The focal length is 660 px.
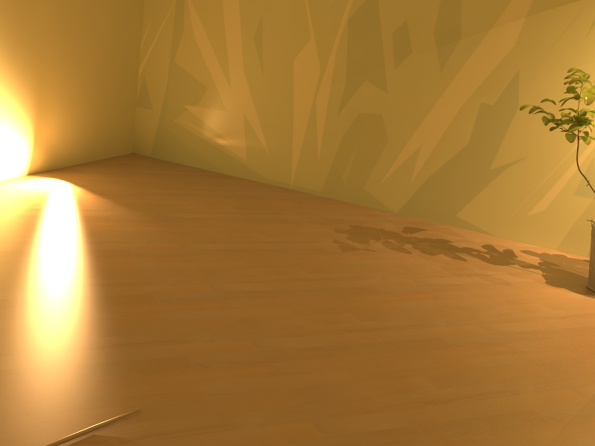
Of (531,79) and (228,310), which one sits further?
(531,79)

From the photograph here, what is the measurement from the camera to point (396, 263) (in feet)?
8.73

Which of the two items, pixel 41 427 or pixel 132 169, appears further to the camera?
pixel 132 169

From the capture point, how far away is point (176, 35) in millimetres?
3645

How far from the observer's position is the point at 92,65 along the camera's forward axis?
11.1 feet

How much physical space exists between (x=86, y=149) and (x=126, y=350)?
207 centimetres

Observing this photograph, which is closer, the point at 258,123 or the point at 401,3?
the point at 401,3

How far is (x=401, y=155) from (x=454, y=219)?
413 mm

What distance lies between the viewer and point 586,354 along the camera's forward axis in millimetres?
2087

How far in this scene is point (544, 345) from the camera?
6.91ft

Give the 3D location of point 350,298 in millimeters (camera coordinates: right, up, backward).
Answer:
(177, -253, -2231)

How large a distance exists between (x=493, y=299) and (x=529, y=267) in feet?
1.75

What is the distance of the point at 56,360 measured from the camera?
157 cm

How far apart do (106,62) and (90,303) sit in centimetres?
197

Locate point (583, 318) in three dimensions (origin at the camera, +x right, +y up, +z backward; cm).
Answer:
(101, -34, -238)

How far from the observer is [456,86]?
3201 millimetres

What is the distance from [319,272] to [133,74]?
1.95 m

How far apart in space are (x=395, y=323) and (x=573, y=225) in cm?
149

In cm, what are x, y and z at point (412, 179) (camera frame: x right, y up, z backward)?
(58, 22, -337)

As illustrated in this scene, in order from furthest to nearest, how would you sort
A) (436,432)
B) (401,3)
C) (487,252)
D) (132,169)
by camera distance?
(132,169)
(401,3)
(487,252)
(436,432)

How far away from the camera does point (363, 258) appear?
265 centimetres

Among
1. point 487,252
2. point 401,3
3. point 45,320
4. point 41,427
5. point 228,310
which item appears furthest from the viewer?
point 401,3

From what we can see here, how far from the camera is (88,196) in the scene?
2916mm
